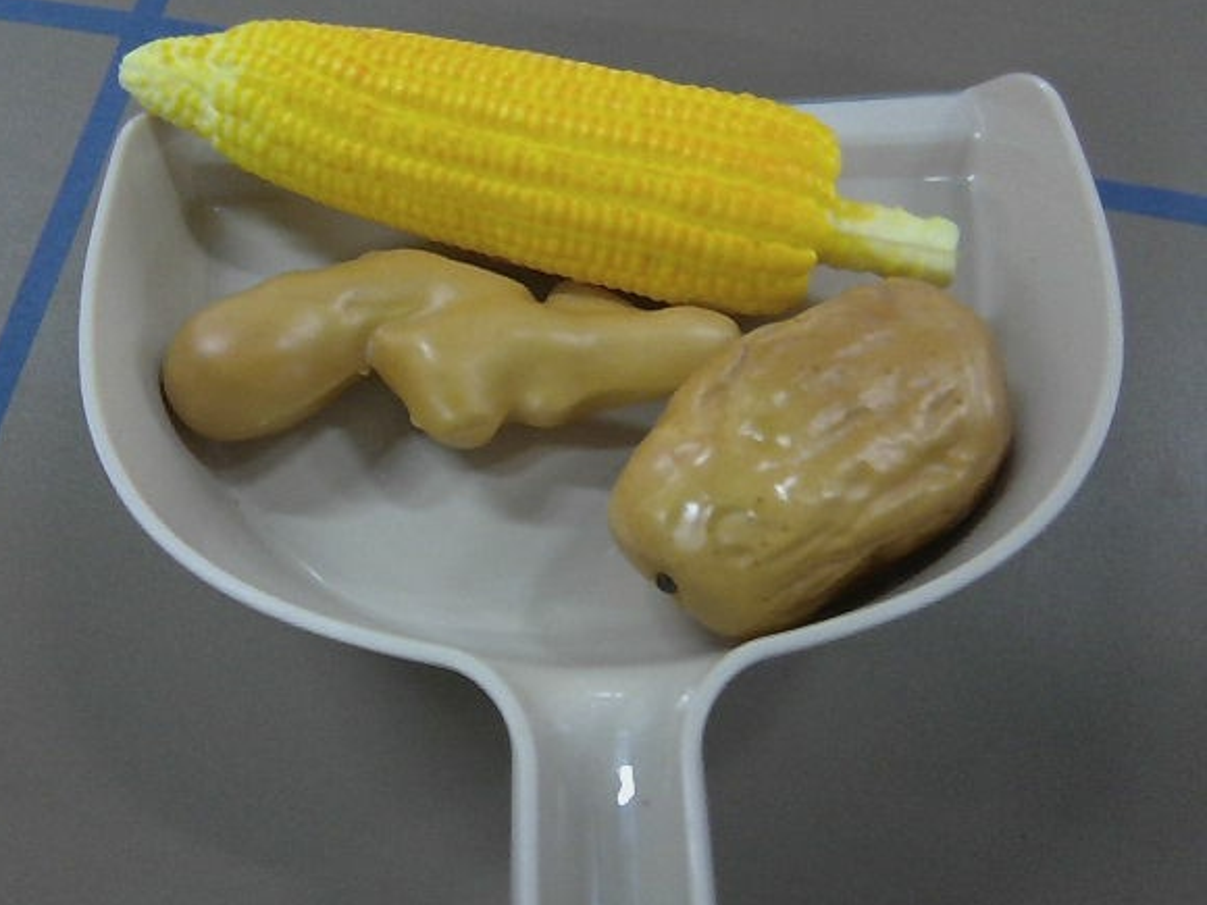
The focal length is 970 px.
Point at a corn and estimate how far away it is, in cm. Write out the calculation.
Position in the image: (617, 177)
Opposite edges: (122, 82), (953, 246)
Size in pixels = sqrt((953 - 122)**2 + (246 - 82)**2) = 847 px
True size ~ 20.1 cm
Depth = focal length * true size / size in pixels = 970 * 20.1 / 847 = 23.0 cm
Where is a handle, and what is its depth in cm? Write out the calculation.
Position in the image: (612, 851)
Opposite edges: (514, 815), (703, 809)
Size in pixels = sqrt((703 - 514)**2 + (815 - 809)**2) = 189 px
True size ~ 3.0 cm
Depth = focal length * true size / size in pixels = 970 * 3.0 / 189 = 15.4 cm
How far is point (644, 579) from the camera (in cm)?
22.6
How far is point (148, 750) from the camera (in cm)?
24.3
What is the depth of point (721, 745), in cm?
24.0
